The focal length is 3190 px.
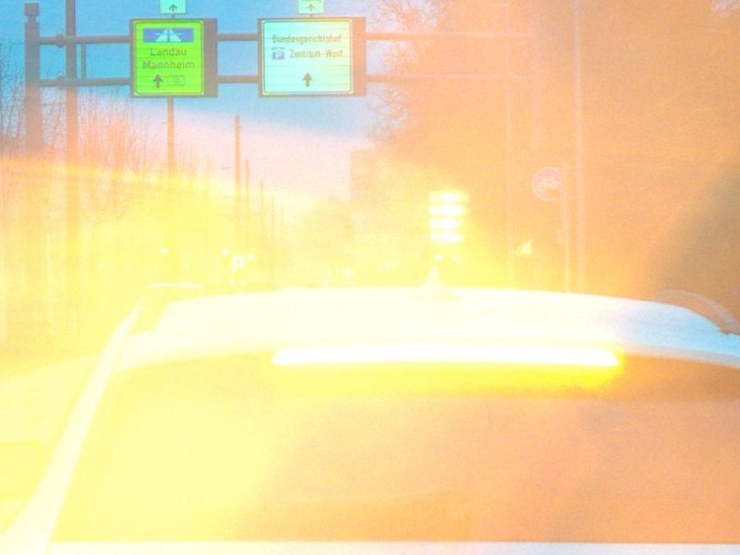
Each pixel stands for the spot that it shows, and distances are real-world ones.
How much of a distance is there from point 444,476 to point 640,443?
305 millimetres

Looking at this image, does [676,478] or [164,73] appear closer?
[676,478]

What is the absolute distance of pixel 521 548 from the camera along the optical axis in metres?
4.89

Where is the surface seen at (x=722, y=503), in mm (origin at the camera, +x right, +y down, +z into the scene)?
(543, 346, 4900)

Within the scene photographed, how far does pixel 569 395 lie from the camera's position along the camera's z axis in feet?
16.1

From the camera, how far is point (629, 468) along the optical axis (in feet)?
16.1

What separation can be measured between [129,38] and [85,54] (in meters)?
1.03

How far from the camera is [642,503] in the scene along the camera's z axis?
491cm

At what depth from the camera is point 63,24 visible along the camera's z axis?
69337mm

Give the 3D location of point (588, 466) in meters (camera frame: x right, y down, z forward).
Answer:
(0.33, 0.29, 4.89)

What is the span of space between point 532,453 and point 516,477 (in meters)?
0.06

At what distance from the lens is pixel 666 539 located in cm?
491

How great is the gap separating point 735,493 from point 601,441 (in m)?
0.22

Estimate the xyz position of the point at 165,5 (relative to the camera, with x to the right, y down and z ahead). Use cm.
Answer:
(-444, -588, 6919)

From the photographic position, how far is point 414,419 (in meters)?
4.92

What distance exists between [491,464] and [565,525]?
0.48ft

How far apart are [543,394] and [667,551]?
31 cm

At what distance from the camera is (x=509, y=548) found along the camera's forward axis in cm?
489

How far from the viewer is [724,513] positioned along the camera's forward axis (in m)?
4.90

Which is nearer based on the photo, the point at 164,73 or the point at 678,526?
the point at 678,526
